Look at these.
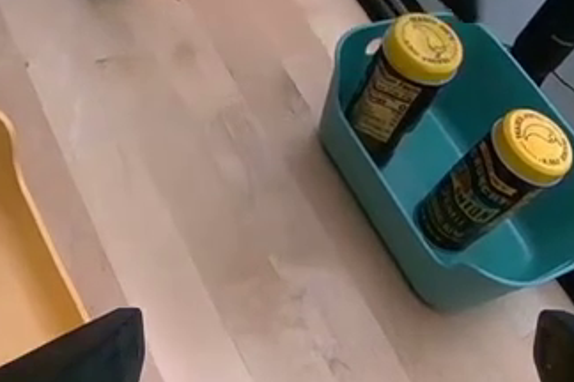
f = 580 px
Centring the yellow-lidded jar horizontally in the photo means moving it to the left.
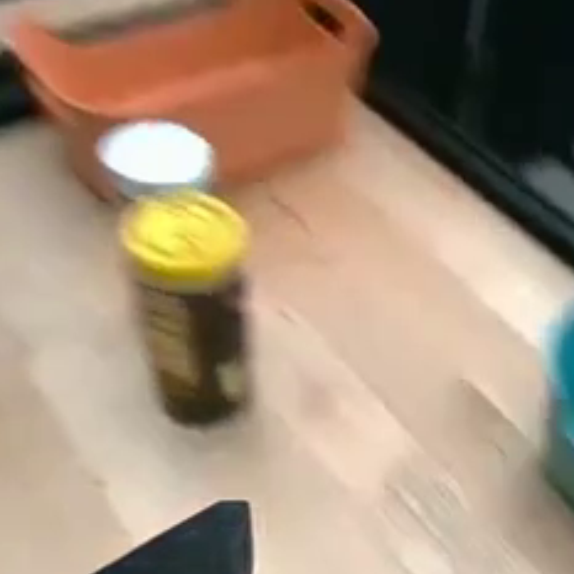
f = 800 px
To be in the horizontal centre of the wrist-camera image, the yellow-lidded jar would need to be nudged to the right.
